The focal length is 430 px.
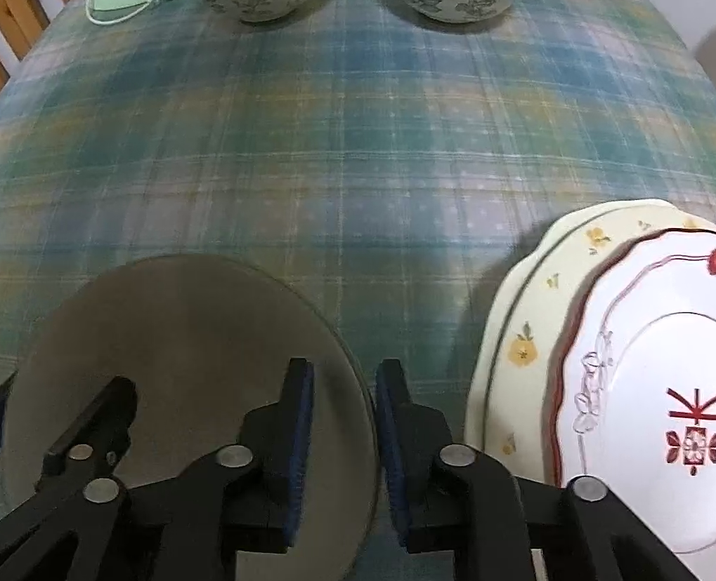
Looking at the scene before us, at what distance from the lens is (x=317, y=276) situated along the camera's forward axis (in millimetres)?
206

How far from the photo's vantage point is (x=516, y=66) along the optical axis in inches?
10.72

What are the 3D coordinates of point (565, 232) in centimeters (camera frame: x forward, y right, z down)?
(17.4, 9.1, -2.4)

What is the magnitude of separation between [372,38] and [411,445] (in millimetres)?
292

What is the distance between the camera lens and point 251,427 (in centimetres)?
9.4

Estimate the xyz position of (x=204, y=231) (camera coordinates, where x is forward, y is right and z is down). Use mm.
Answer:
(216, -81, -30)

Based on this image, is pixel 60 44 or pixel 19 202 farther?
pixel 60 44

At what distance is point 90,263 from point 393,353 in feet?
0.558

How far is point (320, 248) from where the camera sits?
0.212 m

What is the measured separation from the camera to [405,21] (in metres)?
0.292

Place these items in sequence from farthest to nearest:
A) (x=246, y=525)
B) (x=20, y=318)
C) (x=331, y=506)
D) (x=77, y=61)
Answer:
(x=77, y=61) → (x=20, y=318) → (x=331, y=506) → (x=246, y=525)

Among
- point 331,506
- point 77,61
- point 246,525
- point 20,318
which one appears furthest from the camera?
point 77,61

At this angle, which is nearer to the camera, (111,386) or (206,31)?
(111,386)

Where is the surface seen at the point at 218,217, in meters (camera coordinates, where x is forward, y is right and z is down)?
(0.219, -0.074, -0.038)

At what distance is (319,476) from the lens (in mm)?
112

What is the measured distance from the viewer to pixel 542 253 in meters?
0.170

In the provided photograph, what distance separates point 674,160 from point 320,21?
11.40 inches

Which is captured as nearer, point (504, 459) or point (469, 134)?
point (504, 459)

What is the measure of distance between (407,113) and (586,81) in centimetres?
15.4

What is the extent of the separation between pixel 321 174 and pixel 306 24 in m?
0.157

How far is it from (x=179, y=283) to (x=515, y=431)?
0.410 ft

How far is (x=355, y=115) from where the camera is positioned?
0.814 feet

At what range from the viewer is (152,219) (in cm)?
21.9
